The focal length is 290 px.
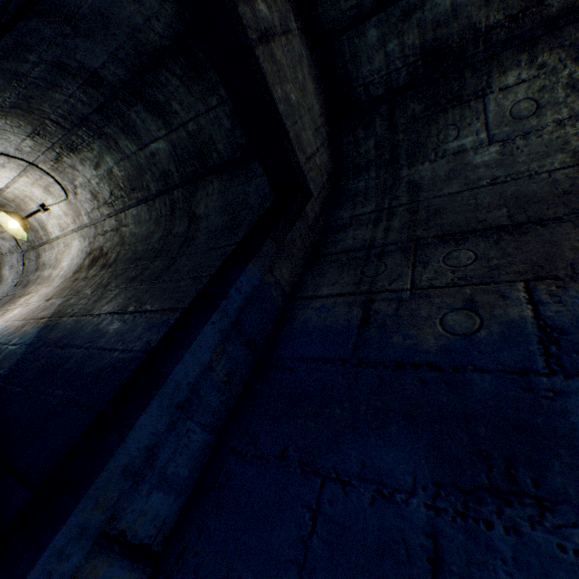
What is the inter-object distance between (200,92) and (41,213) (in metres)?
3.68

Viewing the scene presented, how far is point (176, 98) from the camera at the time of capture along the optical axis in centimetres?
241

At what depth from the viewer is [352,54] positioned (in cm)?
183

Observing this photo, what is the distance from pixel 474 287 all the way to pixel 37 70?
322 centimetres

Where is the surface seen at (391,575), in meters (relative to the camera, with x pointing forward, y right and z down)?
(0.54, 0.19, 0.54)

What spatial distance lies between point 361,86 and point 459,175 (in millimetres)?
925

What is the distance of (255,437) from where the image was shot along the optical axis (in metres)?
0.89

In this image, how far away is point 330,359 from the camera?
993 mm

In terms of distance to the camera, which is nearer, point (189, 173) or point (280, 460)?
point (280, 460)

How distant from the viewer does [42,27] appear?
1.81m

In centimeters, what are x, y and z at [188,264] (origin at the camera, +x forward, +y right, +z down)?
(231, -81, -20)

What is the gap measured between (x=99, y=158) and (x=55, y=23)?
1.54 metres

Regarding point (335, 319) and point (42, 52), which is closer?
point (335, 319)

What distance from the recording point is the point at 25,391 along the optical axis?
72.0 inches

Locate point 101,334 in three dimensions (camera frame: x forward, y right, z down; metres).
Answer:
(2.00, -1.30, 0.31)

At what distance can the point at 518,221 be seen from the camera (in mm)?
1114

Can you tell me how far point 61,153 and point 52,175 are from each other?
0.49 m

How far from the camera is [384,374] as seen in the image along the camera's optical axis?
34.0 inches

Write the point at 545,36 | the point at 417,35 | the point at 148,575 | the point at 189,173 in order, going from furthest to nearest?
the point at 189,173 → the point at 417,35 → the point at 545,36 → the point at 148,575

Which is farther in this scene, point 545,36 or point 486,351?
point 545,36

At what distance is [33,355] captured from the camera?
2.27 meters

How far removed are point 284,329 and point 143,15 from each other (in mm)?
2238

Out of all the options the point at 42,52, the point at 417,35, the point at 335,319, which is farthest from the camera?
the point at 42,52
